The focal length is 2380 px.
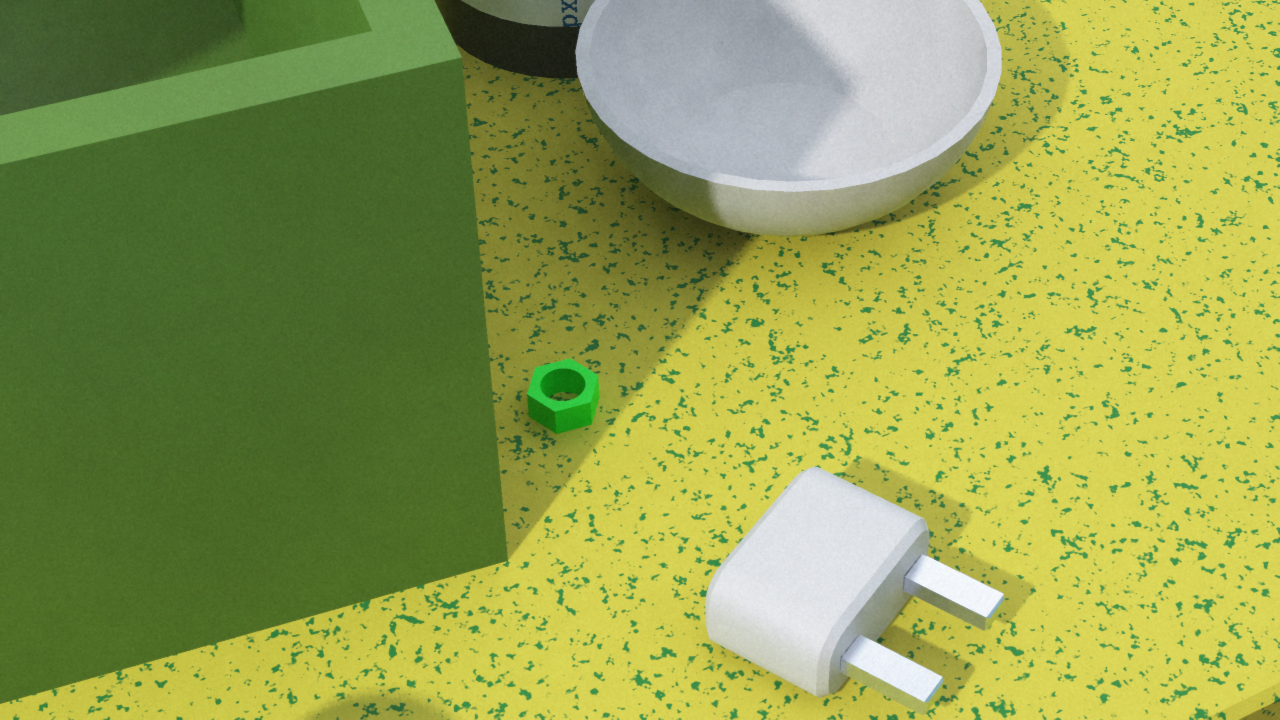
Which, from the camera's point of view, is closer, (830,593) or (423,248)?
(423,248)

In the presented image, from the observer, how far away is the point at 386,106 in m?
0.363

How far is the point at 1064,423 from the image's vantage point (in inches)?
18.47

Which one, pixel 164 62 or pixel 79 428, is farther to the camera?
pixel 164 62

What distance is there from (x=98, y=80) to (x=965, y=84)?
197 mm

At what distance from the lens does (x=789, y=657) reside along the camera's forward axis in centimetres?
41.6

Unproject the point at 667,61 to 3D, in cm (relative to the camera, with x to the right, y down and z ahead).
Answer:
(0.6, -6.7, 53.1)

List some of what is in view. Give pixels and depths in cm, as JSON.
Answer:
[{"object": "bowl", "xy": [788, 102], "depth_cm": 53.3}, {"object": "charger", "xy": [836, 591], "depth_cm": 41.6}]

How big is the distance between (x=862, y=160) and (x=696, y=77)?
0.044 meters

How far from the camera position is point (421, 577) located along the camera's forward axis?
44.2cm

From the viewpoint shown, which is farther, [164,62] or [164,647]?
[164,62]

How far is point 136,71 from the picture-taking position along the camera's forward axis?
0.547m

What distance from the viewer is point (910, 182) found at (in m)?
0.479

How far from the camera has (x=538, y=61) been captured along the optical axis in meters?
0.544

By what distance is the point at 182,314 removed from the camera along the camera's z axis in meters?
0.378

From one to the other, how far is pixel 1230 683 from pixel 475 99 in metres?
0.219

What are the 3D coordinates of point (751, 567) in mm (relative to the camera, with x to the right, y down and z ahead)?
(20, 37, 420)
